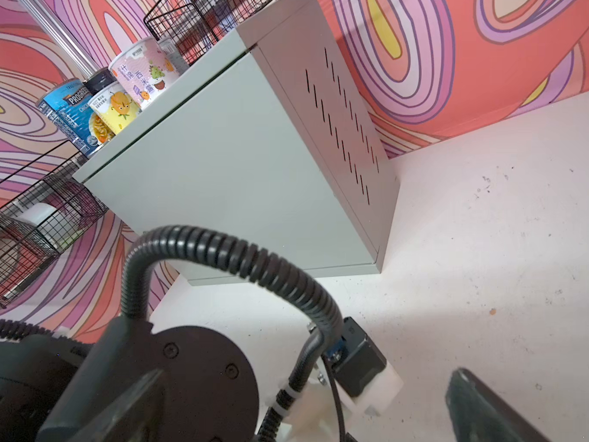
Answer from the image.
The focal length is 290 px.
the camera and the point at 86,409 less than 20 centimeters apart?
yes
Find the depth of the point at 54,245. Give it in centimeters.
approximately 61 centimeters
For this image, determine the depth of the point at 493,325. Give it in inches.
approximately 12 inches
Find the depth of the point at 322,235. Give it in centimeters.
approximately 44 centimeters
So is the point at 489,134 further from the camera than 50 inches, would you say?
no
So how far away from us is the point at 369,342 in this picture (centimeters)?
approximately 18 centimeters
